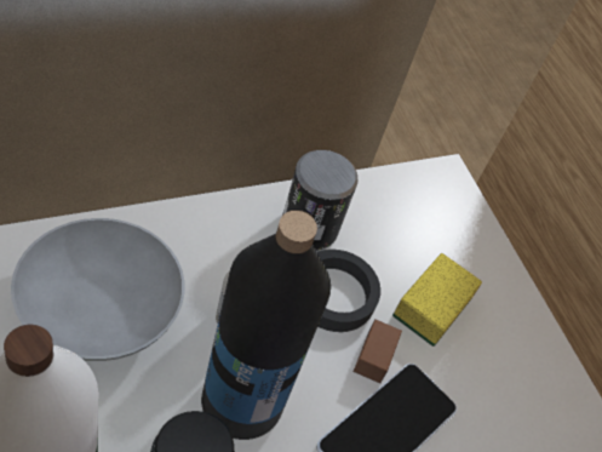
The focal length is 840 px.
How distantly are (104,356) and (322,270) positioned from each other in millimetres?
273

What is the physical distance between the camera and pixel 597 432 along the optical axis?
37.57 inches

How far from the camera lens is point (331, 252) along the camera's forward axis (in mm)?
1006

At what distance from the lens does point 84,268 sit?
3.110 feet

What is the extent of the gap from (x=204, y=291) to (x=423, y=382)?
27.0 centimetres

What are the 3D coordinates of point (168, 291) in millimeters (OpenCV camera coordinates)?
(-145, 72, 931)

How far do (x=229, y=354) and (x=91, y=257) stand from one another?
0.274m

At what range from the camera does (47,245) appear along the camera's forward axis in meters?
0.923

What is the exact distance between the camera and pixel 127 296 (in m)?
0.940

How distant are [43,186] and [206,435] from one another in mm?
611

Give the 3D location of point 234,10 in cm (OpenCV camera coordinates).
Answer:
(-8.5, -27.7, 108.3)

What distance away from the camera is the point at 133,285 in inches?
37.37

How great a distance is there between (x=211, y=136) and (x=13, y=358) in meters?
0.756

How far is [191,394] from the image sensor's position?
88.8cm

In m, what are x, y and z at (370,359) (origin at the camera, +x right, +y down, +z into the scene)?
(0.076, 0.147, 0.918)

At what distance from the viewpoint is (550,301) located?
117.1 centimetres

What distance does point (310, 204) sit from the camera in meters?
0.961
